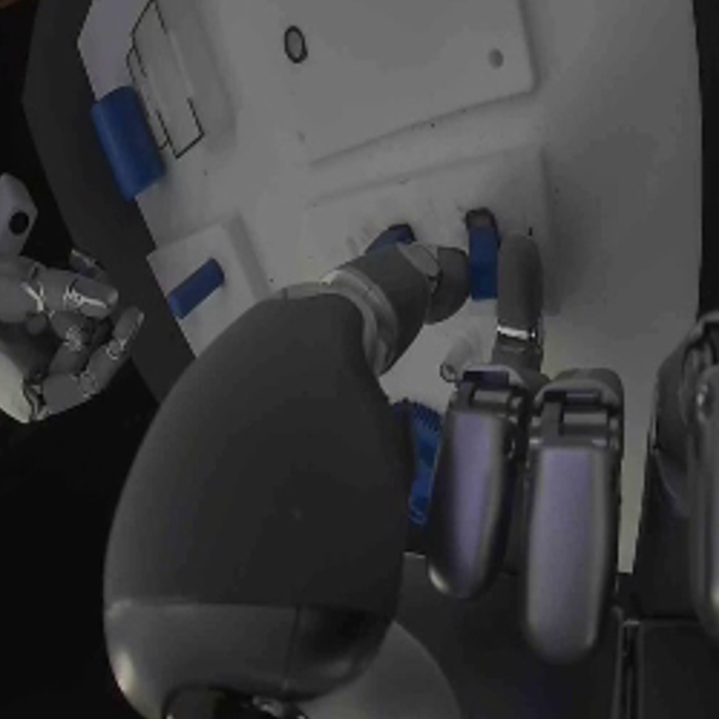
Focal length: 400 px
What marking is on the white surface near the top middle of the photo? A small dark ring outline
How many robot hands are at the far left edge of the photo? One
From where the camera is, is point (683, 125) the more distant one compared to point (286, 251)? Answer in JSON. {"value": false}
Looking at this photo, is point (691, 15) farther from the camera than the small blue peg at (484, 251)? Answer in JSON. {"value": false}
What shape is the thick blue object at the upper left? It is roughly cylindrical, like a short, thick tube.
